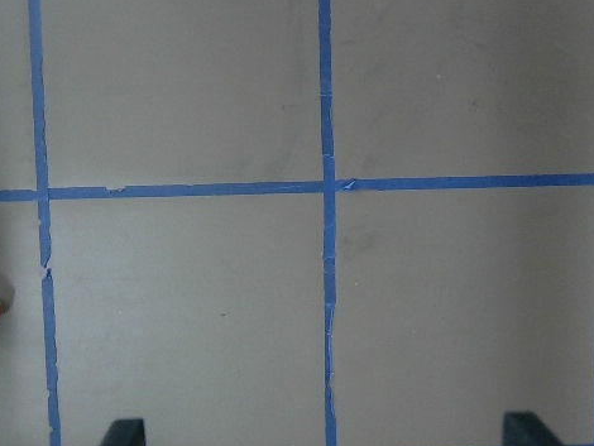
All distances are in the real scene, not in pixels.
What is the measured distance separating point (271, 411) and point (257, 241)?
150mm

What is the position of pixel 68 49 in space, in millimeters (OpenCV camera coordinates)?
(-191, -145, 484)

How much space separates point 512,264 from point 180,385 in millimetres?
307

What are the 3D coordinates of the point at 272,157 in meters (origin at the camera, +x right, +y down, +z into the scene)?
(-0.021, -0.056, 0.498)

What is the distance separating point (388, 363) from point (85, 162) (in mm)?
314

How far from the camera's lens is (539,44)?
19.57 inches

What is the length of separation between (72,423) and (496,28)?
0.498 metres

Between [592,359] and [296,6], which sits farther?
[592,359]

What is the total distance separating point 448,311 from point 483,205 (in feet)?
0.316

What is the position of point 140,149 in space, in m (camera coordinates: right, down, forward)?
(-0.132, -0.062, 0.494)

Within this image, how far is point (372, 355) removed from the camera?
51.6 centimetres

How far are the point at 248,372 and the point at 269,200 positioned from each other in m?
0.152

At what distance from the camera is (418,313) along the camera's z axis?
51.4 cm

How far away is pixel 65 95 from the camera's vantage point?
0.487 metres

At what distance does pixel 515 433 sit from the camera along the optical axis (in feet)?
0.461

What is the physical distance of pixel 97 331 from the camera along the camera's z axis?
506mm

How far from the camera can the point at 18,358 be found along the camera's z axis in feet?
1.658

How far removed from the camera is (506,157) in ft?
1.656

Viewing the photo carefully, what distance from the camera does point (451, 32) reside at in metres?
0.494
